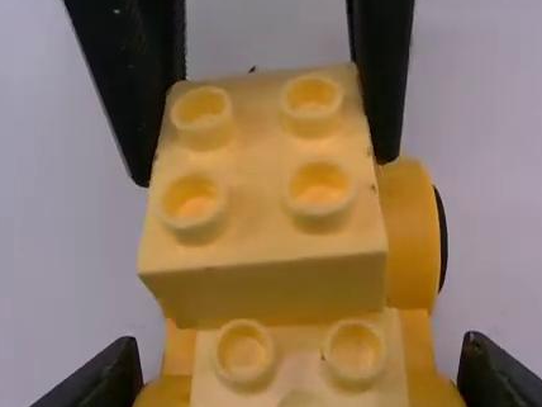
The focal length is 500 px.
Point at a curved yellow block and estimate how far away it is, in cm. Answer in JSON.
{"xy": [405, 185], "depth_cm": 9.8}
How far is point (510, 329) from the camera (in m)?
0.12
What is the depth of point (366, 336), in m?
0.07
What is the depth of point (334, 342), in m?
0.07
